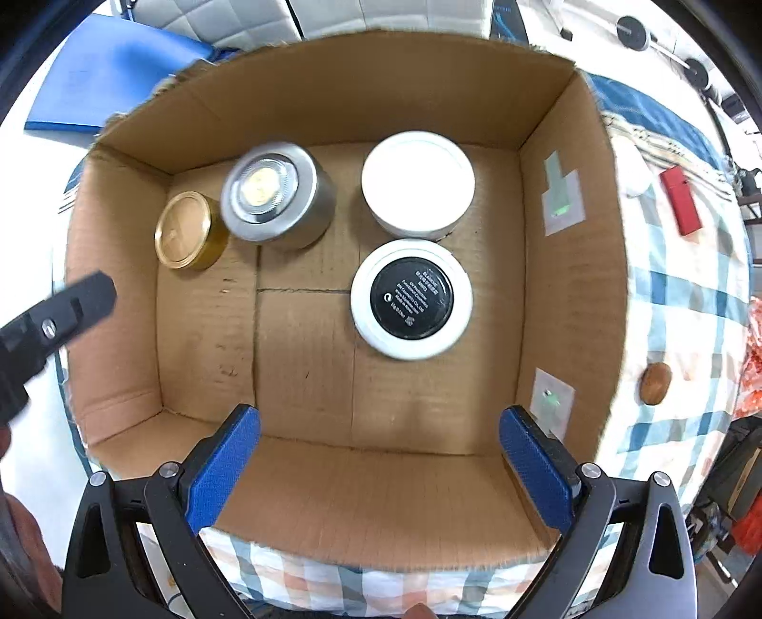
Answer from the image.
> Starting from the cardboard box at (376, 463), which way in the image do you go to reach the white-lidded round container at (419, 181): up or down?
up
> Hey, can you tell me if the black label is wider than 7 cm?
no
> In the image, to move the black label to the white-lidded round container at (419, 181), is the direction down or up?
up
